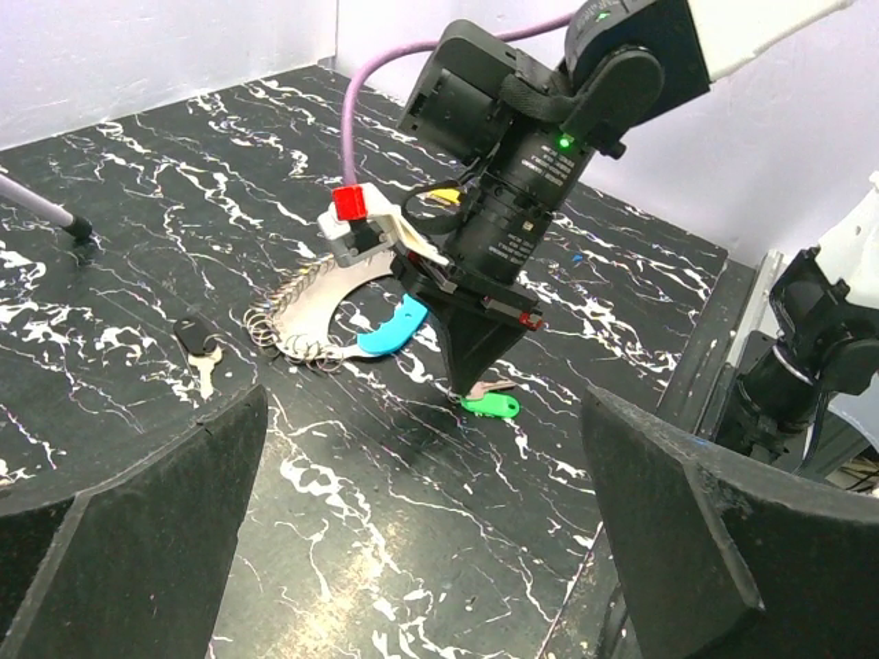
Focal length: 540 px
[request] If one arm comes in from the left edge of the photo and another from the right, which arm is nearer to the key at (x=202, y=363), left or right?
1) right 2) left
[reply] 2)
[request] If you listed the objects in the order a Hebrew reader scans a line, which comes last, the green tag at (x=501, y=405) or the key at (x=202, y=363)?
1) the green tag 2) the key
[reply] 2)
